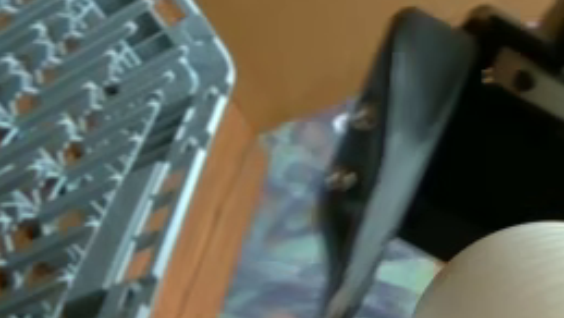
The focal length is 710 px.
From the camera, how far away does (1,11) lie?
0.624 metres

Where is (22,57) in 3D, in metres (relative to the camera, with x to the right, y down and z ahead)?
(-0.207, -0.080, 0.622)

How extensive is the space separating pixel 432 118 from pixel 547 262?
0.218ft

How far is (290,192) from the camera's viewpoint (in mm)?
1037

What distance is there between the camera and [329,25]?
2.948ft

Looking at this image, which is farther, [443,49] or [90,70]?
[90,70]

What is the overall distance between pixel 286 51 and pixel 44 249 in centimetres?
47.0

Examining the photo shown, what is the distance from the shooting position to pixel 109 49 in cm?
69.5

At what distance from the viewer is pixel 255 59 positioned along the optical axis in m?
0.940

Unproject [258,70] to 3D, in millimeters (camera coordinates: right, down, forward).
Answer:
(-27, -112, 947)

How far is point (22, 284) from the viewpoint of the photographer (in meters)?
0.527

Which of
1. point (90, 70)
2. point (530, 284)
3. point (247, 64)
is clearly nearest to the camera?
point (530, 284)

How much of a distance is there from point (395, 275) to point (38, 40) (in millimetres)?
684

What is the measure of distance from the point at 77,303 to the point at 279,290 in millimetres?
633

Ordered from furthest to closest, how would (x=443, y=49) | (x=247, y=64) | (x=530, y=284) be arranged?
1. (x=247, y=64)
2. (x=443, y=49)
3. (x=530, y=284)

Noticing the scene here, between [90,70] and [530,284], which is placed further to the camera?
[90,70]

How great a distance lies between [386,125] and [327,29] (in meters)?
0.764

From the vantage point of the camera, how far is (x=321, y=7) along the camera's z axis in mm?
890

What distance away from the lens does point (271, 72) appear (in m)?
0.945

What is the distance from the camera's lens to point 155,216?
58.6 centimetres

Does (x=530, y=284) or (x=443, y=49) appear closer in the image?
(x=530, y=284)

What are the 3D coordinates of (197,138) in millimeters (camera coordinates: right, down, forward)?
(-74, -17, 663)

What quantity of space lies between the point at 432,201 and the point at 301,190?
32.59 inches
